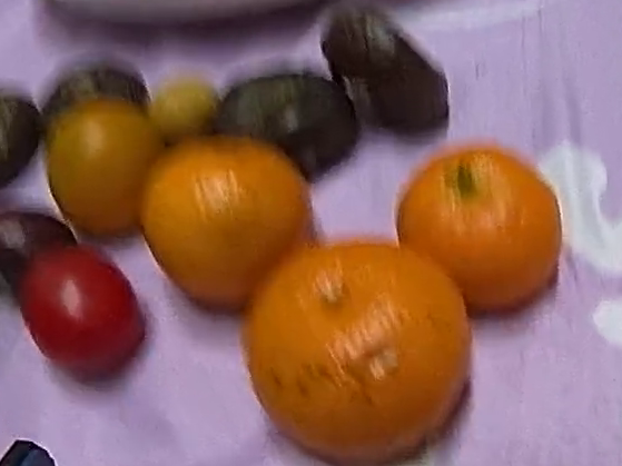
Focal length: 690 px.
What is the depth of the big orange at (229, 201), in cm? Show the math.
Physical size ≈ 3.9 cm
Opposite edges: (164, 272), (278, 150)
Apparent size = √((278 - 164)² + (272 - 150)²) = 167 px
Depth = focal length · physical size / apparent size = 690 · 3.9 / 167 = 16.1 cm
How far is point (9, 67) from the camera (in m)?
0.275
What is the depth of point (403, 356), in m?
0.119
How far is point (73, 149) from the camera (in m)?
0.178
